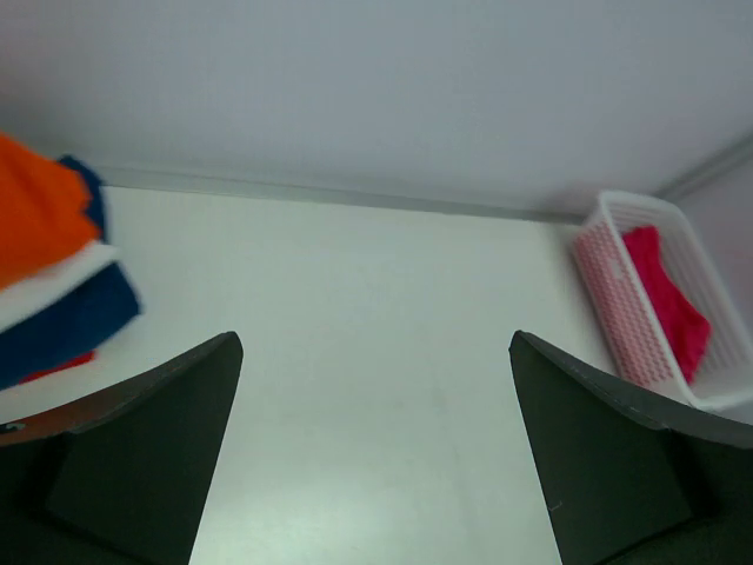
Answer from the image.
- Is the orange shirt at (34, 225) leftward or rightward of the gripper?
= left
